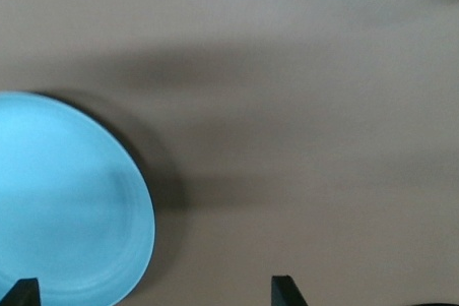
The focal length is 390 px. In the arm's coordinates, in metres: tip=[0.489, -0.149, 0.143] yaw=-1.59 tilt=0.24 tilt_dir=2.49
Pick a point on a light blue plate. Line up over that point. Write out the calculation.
Light blue plate: pixel (28, 192)
Going straight down, the gripper lands at: (194, 158)
Offset right in the image: about -0.140 m
Offset up in the image: about -0.036 m
Image right, in the arm's axes = (cos(yaw), sin(yaw)) = (cos(-1.59), sin(-1.59)) = (-0.019, -1.000)
Image up, in the arm's axes = (-sin(yaw), cos(yaw)) = (1.000, -0.019)
Move = offset right * image right + offset up * image up = -0.140 * (-0.019, -1.000) + (-0.036) * (1.000, -0.019) = (-0.033, 0.141) m
Goal = tip + move = (0.489, -0.149) + (-0.033, 0.141) = (0.456, -0.008) m
Length of the move = sqrt((-0.033)^2 + 0.141^2) = 0.145 m
Lined up before the move (within 0.02 m)? 0.145 >= 0.02, so no
